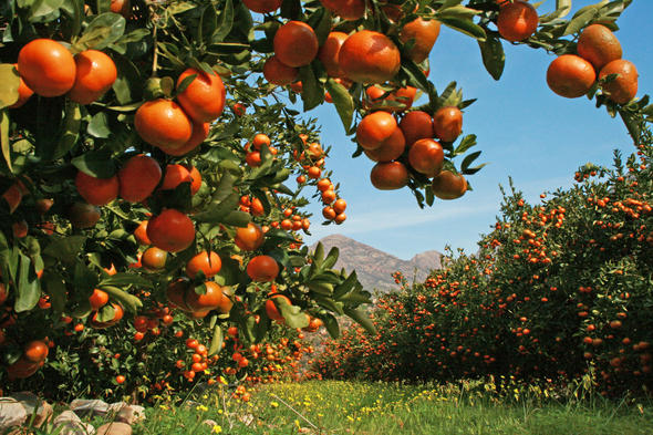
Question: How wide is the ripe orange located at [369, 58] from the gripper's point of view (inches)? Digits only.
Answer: 3

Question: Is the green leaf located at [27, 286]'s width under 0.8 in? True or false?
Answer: false

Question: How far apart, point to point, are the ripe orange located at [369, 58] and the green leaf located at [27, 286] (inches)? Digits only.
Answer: 22

